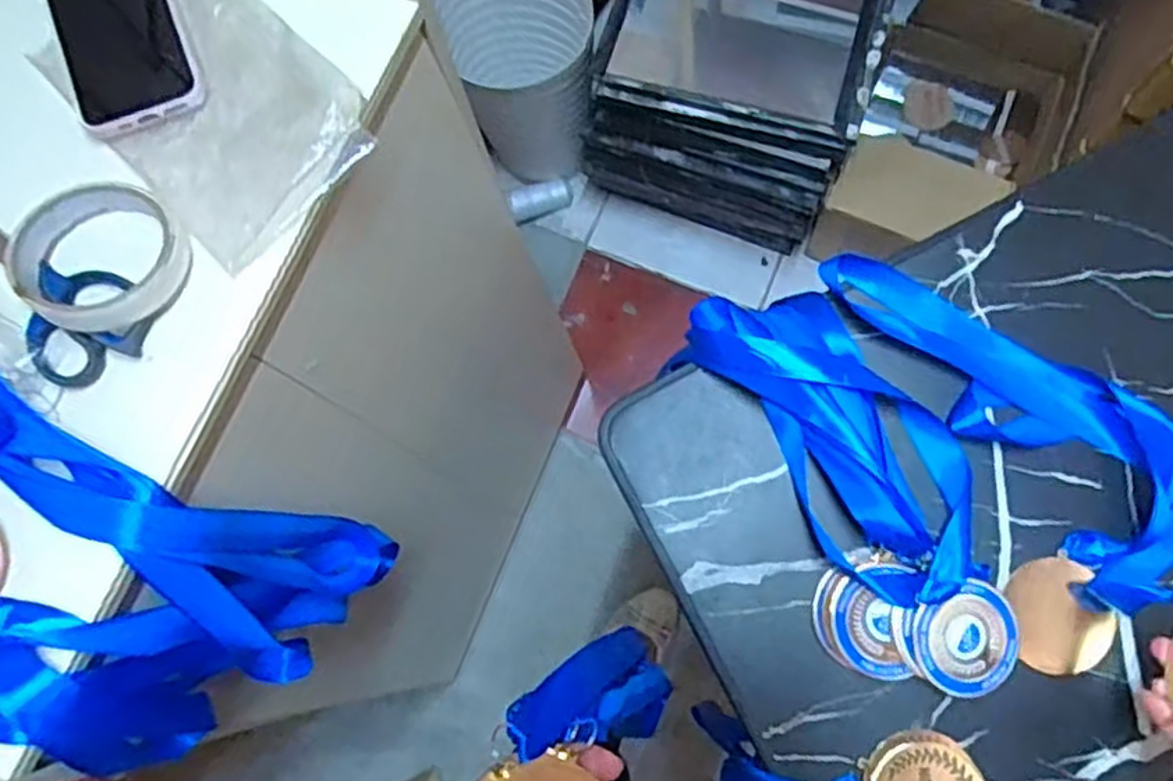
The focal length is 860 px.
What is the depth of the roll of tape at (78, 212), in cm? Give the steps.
Endpoints: (3, 258), (191, 258)
Physical size ≈ 10.7 cm
Apparent size = 191 − 3 = 188 px
Distance = focal length × physical size ÷ apparent size = 860 × 10.7 ÷ 188 = 48.9 cm
